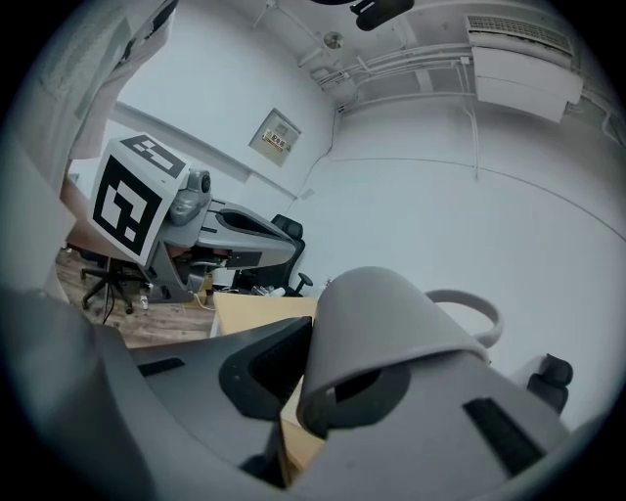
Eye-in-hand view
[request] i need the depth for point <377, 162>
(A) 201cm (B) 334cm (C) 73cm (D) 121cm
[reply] (D)
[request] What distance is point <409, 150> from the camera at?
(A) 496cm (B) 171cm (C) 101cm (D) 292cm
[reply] (C)
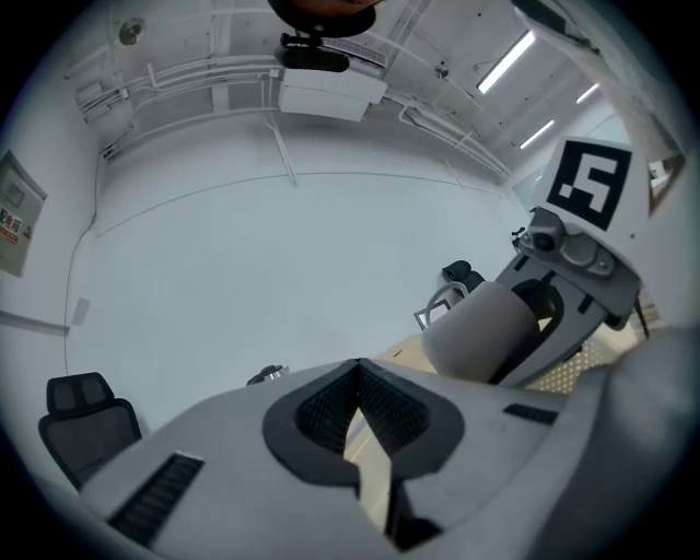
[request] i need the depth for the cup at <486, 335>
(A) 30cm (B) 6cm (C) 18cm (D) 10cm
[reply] (D)
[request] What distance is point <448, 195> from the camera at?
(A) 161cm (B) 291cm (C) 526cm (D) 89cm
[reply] (A)
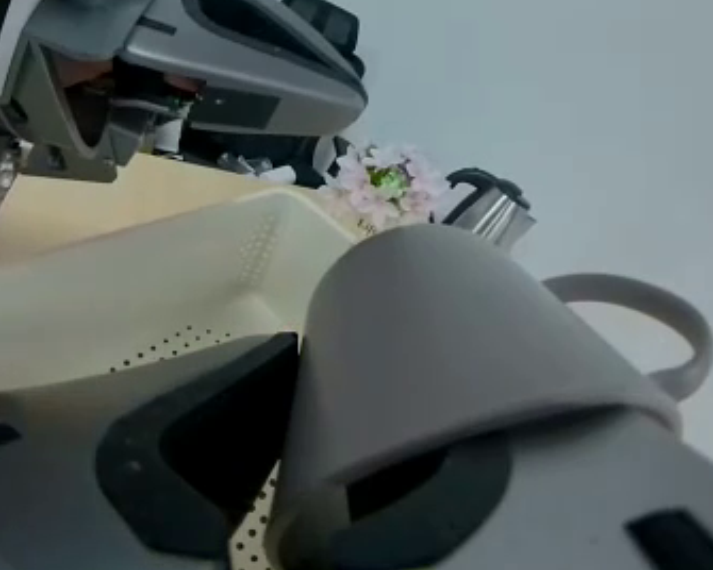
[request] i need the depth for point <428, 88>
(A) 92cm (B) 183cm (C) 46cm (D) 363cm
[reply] (A)
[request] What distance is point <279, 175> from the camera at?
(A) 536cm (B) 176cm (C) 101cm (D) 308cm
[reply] (C)
